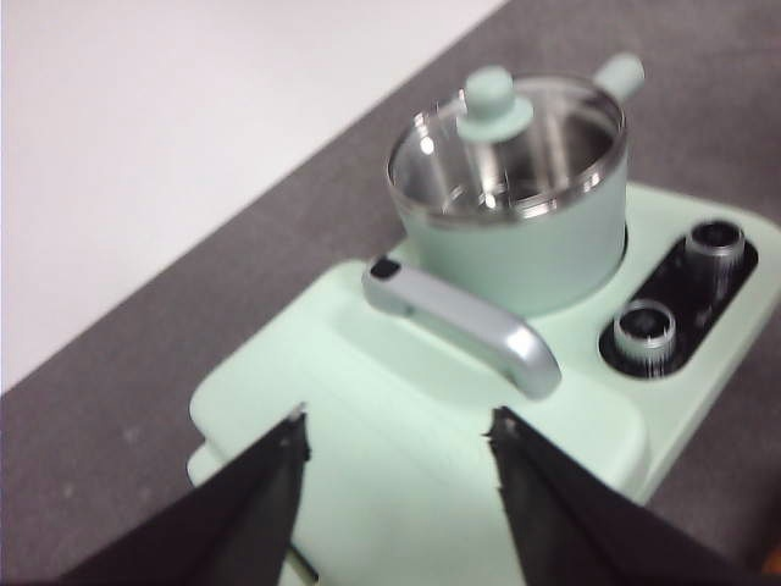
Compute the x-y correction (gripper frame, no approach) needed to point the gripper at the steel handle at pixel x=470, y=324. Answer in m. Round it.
The gripper should go 0.04 m right and 0.05 m down.
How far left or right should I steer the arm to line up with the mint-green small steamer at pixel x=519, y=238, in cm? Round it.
Roughly 7 cm right.
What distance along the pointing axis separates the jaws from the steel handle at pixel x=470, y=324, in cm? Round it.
Approx. 16 cm.
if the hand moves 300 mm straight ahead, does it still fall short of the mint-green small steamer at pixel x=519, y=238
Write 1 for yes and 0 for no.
0
